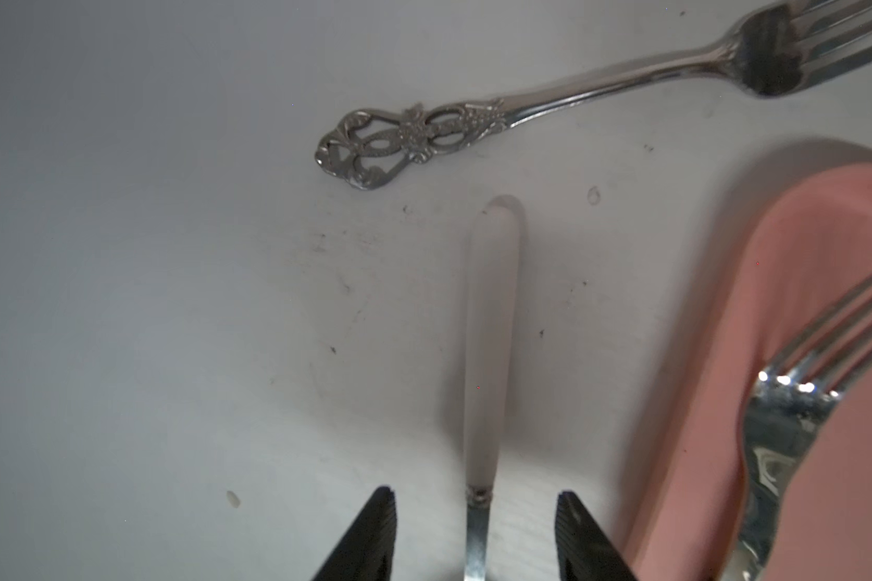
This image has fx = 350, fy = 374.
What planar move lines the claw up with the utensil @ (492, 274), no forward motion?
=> Right 0.005 metres / up 0.043 metres
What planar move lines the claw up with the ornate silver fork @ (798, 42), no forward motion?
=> Right 0.103 metres / up 0.108 metres
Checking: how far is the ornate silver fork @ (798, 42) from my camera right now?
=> About 0.112 metres
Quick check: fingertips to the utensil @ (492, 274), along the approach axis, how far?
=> About 0.048 metres
